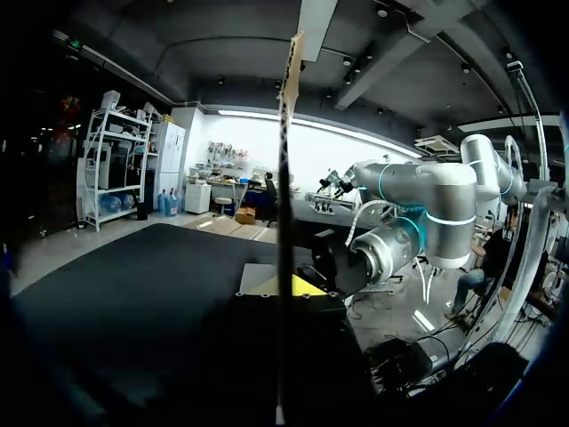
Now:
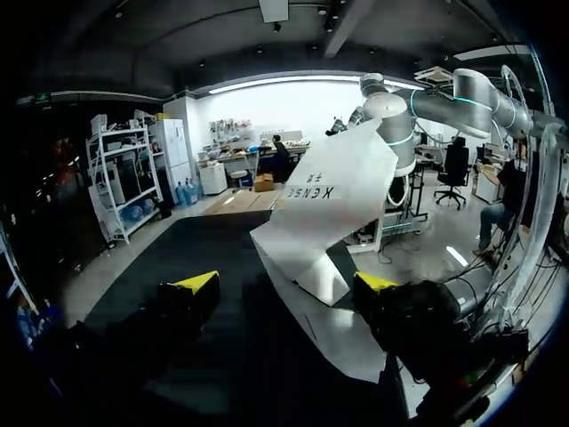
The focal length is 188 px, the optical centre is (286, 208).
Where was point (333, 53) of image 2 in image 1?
[344, 106]
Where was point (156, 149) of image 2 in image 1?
[152, 148]
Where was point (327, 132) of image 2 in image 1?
[321, 181]
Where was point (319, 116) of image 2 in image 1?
[315, 165]
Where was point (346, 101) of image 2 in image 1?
[343, 156]
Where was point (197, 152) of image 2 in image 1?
[189, 167]
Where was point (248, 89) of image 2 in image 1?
[256, 120]
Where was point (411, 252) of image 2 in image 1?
[381, 310]
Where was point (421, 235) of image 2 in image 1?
[394, 296]
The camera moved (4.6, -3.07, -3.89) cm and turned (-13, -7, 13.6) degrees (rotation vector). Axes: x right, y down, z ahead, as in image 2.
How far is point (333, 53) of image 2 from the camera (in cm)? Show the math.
Match in image 1: (344, 106)
Lens distortion: too large to triangulate
Depth by eye ≈ 320.7 cm
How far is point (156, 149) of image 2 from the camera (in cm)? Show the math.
Match in image 1: (152, 148)
Lens distortion: too large to triangulate
Depth by eye ≈ 318.5 cm
